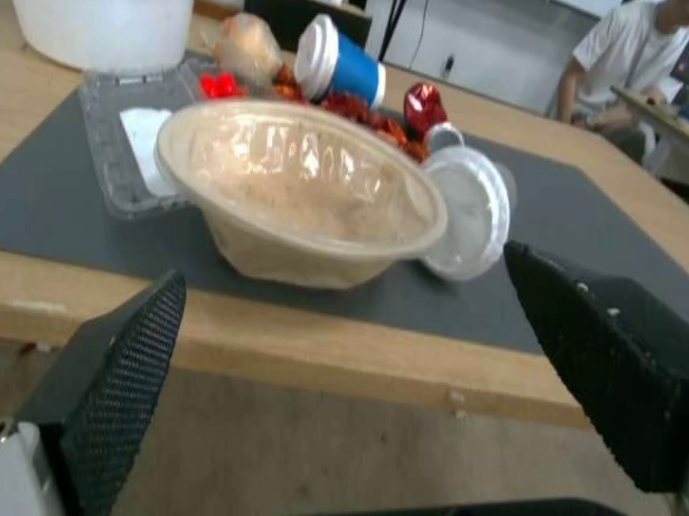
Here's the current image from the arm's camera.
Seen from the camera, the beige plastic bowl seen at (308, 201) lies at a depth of 31.1 cm.
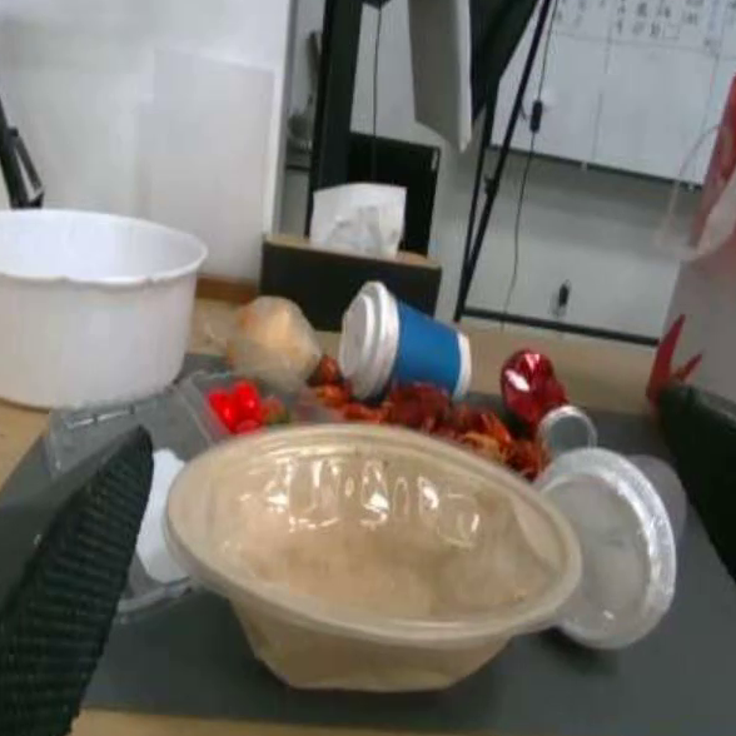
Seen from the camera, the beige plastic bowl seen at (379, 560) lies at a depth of 33.6 cm.
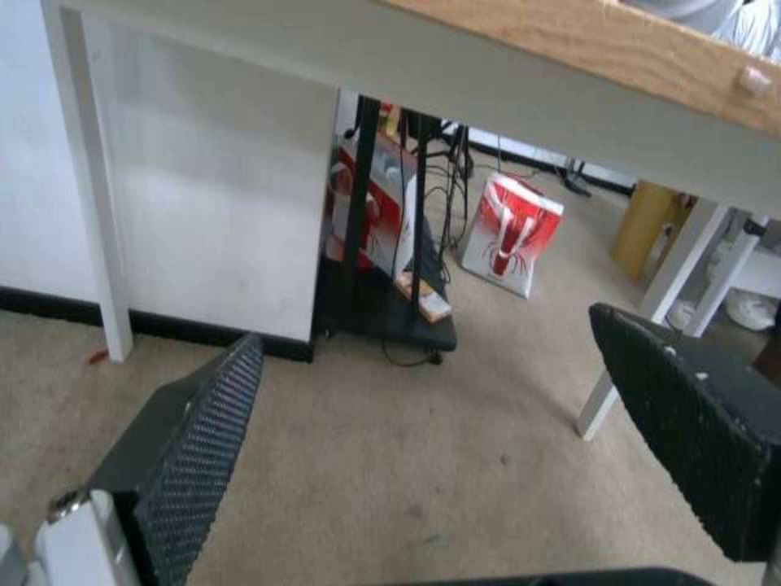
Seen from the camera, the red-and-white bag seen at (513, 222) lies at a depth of 144.0 cm.
